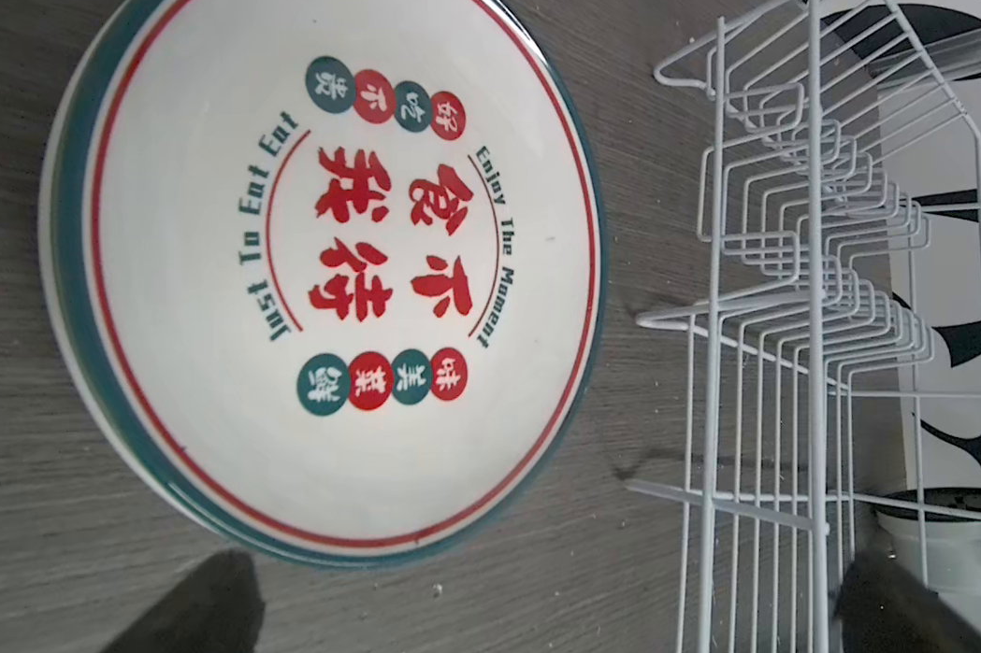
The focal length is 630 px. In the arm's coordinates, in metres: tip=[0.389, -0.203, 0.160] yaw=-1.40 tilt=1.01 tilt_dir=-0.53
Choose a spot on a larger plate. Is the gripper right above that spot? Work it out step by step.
Larger plate: pixel (322, 236)
Spot straight below the gripper: (536, 591)
Gap right in the picture ≈ 0.025 m (measured parallel to the ground, though from here the point appears left of the landing spot)
Gap up in the picture ≈ 0.078 m
Picture right, in the arm's axes = (cos(yaw), sin(yaw)) = (cos(-1.40), sin(-1.40)) = (0.170, -0.985)
Picture up, in the arm's axes = (-sin(yaw), cos(yaw)) = (0.985, 0.170)
Move = gap right × picture right + gap up × picture up = 0.025 × (0.170, -0.985) + 0.078 × (0.985, 0.170) = (0.081, -0.011) m
New position = tip + move = (0.389, -0.203) + (0.081, -0.011) = (0.470, -0.214) m
Length of the move = √(0.081² + (-0.011)²) = 0.082 m
Lined up (within 0.02 m)? 0.082 ≥ 0.02, so no
